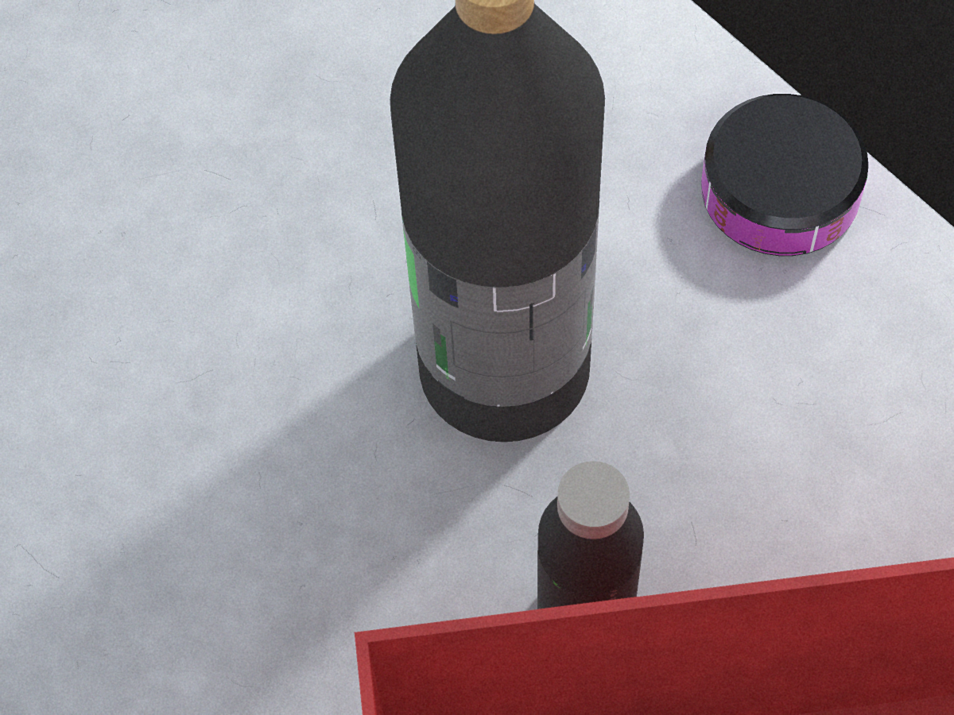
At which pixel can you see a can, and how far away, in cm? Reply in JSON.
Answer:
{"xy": [784, 174], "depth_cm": 101.1}

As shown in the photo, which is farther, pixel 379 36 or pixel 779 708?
pixel 379 36

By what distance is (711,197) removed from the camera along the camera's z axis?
1023 millimetres

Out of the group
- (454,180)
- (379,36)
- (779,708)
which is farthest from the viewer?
(379,36)

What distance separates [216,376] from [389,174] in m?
0.15

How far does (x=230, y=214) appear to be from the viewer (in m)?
1.05

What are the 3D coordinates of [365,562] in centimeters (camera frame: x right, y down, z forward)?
(-5.4, 10.0, 95.3)

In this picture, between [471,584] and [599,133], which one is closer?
[599,133]

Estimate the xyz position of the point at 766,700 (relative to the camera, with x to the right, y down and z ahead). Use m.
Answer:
(0.131, 0.155, 0.883)

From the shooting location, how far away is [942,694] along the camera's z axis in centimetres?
90.9

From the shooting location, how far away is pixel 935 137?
1.64 m

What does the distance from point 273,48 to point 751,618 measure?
18.83 inches

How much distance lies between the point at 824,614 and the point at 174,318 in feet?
1.30

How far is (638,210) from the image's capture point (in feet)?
3.43

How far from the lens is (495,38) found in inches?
29.03

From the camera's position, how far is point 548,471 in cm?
97.4

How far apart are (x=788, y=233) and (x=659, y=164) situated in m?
0.09

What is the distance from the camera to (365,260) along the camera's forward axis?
103.4cm
